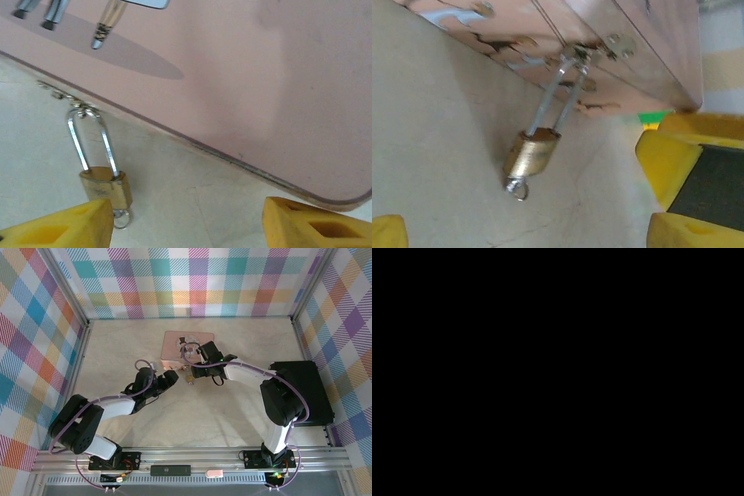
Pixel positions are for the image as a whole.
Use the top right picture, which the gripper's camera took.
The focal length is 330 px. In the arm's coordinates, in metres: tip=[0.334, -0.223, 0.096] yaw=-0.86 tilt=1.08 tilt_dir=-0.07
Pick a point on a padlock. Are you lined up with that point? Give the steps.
Padlock: pixel (531, 154)
Where the gripper would land if lowered vertically: (379, 216)
Gap right in the picture ≈ 0.069 m
Gap up in the picture ≈ 0.029 m
Picture right, in the arm's axes = (cos(yaw), sin(yaw)) = (cos(-0.86), sin(-0.86)) = (0.652, -0.758)
Picture up, in the arm's axes = (-sin(yaw), cos(yaw)) = (0.758, 0.652)
Move = gap right · picture right + gap up · picture up = 0.069 · (0.652, -0.758) + 0.029 · (0.758, 0.652) = (0.067, -0.033) m
New position = tip + move = (0.334, -0.223) + (0.067, -0.033) = (0.401, -0.256) m
Distance to move = √(0.067² + (-0.033)²) = 0.075 m
Lined up (within 0.02 m)? 0.075 ≥ 0.02, so no
